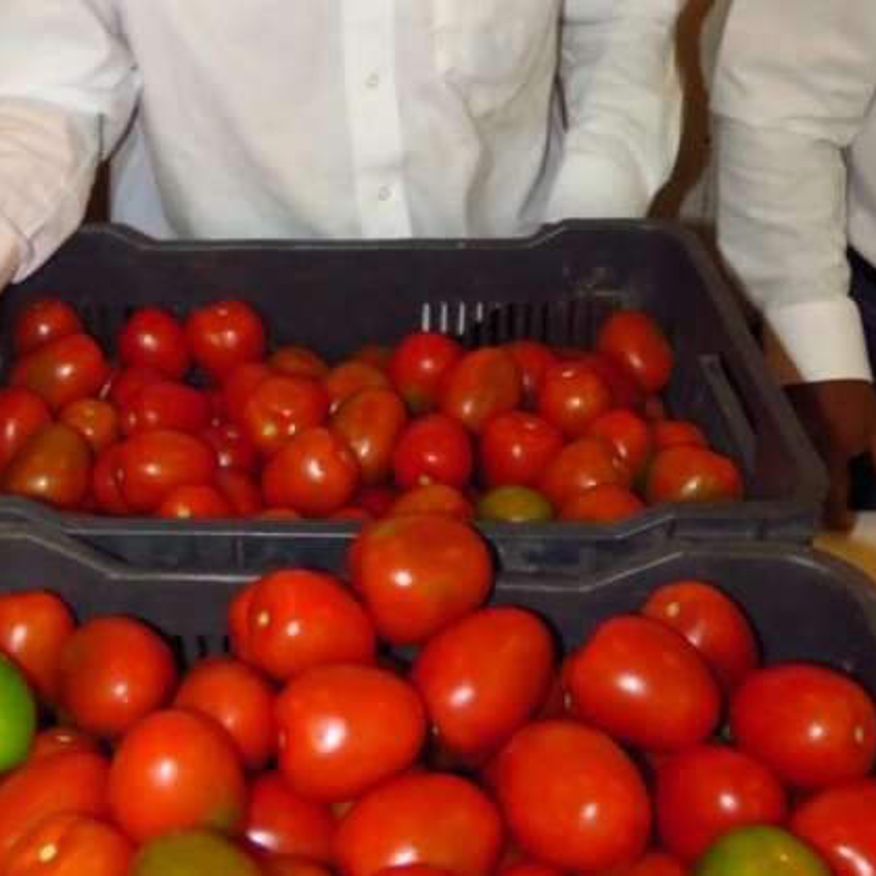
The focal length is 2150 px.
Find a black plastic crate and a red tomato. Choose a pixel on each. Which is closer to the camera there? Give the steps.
Black plastic crate: at (385, 314), depth ≈ 134.0 cm
Red tomato: at (644, 684), depth ≈ 99.7 cm
Compare the depths: 99.7 < 134.0
Answer: red tomato
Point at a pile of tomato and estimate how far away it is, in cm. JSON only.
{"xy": [335, 425], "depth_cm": 123.0}
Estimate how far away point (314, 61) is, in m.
1.307
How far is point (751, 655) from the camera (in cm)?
104.3
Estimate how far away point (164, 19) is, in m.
1.305
